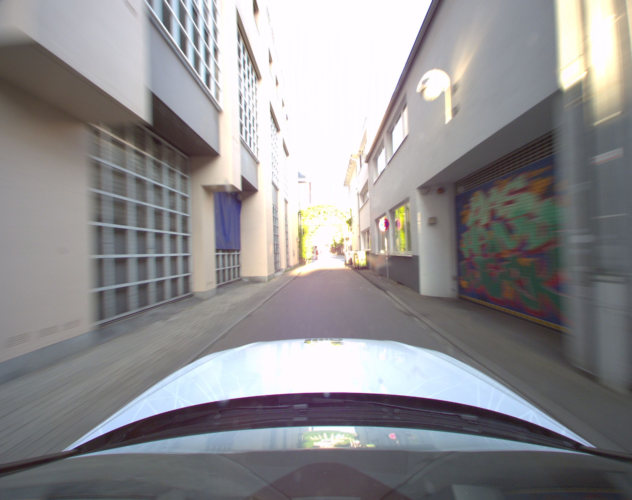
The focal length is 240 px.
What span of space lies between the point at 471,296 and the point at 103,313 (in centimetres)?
824

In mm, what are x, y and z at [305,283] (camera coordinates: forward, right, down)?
(11101, -698, 1624)

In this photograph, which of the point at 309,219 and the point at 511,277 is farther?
the point at 309,219

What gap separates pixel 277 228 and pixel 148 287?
38.2ft

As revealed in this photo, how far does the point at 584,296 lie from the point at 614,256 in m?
0.52

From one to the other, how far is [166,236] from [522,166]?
828 centimetres

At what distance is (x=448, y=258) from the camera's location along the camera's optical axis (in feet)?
23.0

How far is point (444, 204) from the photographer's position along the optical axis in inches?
278

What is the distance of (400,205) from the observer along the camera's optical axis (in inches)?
376

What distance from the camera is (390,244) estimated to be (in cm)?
1099

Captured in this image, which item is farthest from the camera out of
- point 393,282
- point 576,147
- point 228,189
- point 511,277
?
point 393,282

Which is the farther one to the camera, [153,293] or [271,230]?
[271,230]

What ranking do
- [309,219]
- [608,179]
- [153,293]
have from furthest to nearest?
1. [309,219]
2. [153,293]
3. [608,179]

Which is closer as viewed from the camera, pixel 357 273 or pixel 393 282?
pixel 393 282

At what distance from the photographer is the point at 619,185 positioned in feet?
7.86

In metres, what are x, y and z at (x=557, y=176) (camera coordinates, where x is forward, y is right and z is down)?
(3.02, 3.03, -0.91)

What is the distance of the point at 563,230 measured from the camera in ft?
9.74

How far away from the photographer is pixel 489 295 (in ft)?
18.4

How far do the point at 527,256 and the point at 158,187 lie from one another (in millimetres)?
8561

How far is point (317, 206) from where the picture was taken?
27.0 m

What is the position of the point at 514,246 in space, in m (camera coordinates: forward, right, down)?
(4.81, 3.94, -0.03)

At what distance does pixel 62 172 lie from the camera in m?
3.52

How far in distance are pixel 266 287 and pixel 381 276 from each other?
6086 millimetres
